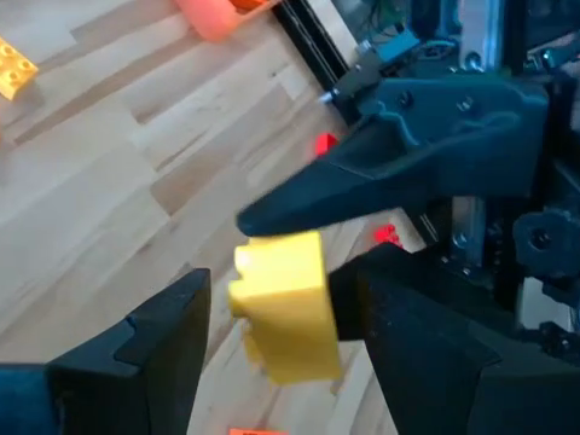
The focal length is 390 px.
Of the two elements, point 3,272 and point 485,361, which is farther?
point 3,272

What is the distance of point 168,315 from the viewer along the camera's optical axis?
2.88 inches

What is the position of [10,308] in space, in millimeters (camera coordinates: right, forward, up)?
(-218, 284, -71)

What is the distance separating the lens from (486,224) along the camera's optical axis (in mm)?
137

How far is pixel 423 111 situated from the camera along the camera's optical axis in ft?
0.399

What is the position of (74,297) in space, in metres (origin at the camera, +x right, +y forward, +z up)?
(-0.185, 0.318, -0.069)

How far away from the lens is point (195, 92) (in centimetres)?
46.5

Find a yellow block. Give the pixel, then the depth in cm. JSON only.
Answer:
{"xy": [283, 308], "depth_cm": 9.2}

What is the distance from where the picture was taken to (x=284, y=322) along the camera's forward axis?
94mm

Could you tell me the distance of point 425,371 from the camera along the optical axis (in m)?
0.076

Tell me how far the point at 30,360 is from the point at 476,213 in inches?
12.73

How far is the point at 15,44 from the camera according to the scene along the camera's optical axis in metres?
0.332

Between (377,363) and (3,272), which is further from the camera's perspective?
(3,272)

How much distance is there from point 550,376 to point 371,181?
0.214 feet

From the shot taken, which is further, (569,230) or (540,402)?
(569,230)

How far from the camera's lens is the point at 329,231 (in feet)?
1.887

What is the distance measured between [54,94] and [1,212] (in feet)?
0.402
